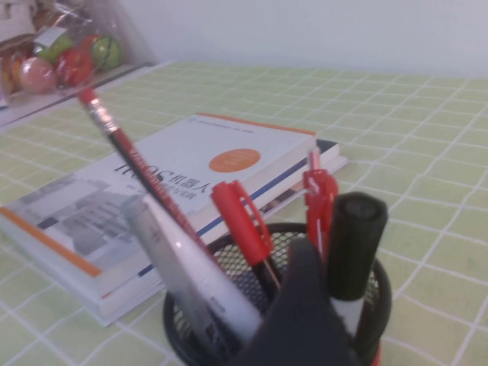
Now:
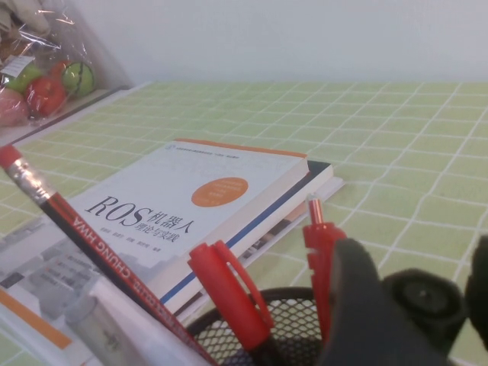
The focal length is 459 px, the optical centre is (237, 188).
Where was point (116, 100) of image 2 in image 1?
[140, 75]
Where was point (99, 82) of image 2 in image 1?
[125, 58]
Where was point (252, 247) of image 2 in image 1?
[260, 210]
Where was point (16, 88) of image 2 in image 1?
[47, 57]
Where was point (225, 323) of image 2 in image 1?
[235, 247]
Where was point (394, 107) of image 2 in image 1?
[403, 97]
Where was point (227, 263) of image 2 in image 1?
[241, 198]
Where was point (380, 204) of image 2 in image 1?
[379, 181]
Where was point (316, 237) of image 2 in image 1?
[312, 180]
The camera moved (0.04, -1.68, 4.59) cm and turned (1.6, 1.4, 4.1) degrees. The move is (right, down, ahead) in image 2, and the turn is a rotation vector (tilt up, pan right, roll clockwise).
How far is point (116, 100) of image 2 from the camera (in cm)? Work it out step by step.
Match in image 1: (140, 75)
Lens distortion: small
With the camera's turn undone = (140, 75) rotated by (-1.6, -1.4, -4.1) degrees = (121, 95)
Disparity in x = 121 - 116 = 5 px, too small to triangulate
Depth ≈ 92.8 cm
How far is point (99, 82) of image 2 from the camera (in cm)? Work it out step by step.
Match in image 1: (125, 58)
Lens distortion: small
With the camera's turn undone = (125, 58) rotated by (-1.6, -1.4, -4.1) degrees = (105, 80)
Disparity in x = 105 - 99 = 6 px, too small to triangulate
Depth ≈ 107.3 cm
